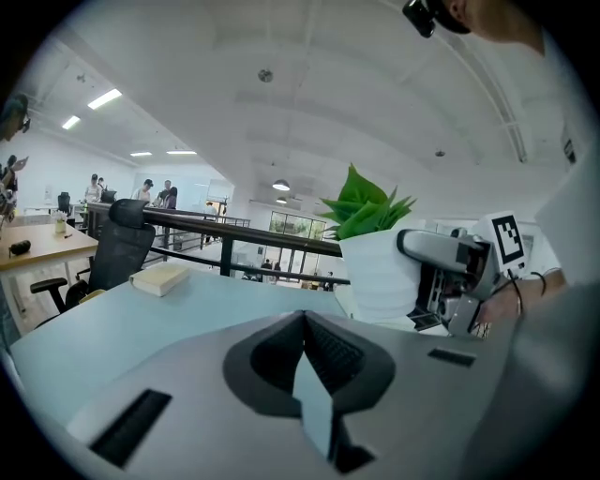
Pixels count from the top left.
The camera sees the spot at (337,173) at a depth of four hundred eighty-seven centimetres.
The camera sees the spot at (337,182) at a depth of five hundred forty-eight centimetres.
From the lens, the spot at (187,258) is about seventy-two centimetres away.
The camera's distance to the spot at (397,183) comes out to four hundred twenty-nine centimetres.
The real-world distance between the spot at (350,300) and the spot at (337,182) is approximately five hundred seventy-six centimetres.
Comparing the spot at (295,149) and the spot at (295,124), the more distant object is the spot at (295,149).
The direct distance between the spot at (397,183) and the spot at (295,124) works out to three hundred ninety-three centimetres.
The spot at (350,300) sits fifty-seven centimetres from the camera.
